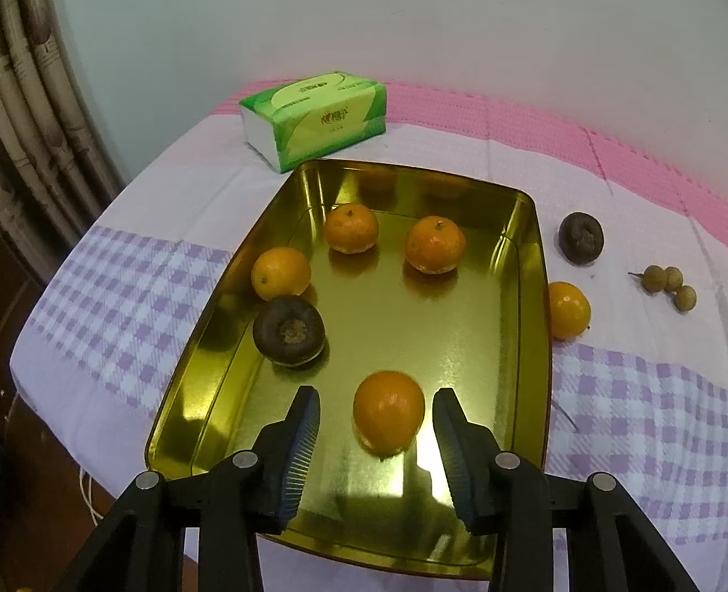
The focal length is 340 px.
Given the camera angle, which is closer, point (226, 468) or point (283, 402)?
point (226, 468)

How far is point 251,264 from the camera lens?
0.20 meters

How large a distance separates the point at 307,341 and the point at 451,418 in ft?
0.35

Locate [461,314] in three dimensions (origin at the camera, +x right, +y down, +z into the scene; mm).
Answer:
(63, 12, 213)

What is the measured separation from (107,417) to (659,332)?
42.5cm

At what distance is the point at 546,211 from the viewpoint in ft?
0.89

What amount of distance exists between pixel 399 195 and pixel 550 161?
0.713 ft

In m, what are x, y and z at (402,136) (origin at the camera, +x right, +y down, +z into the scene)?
(0.042, -0.179, 0.347)

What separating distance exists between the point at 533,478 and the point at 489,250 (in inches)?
7.96

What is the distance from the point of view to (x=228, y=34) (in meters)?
0.43

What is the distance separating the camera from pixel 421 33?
37.4 cm

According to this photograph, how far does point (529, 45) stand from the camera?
331 millimetres

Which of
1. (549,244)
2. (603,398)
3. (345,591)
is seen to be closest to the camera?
(345,591)

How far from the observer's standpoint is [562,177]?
30.6cm

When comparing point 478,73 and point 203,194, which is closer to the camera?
point 203,194

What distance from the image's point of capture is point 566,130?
1.246ft

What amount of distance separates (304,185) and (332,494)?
0.21 metres

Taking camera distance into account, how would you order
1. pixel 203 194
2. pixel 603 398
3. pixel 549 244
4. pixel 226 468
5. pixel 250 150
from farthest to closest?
pixel 250 150 > pixel 203 194 > pixel 549 244 > pixel 603 398 > pixel 226 468

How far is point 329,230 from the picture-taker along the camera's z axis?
0.758 feet

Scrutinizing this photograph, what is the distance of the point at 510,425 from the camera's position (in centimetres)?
16.8

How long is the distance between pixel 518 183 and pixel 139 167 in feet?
3.27

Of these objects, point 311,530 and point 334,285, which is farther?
point 334,285

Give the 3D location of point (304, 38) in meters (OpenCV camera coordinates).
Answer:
(-0.100, -0.420, 0.424)
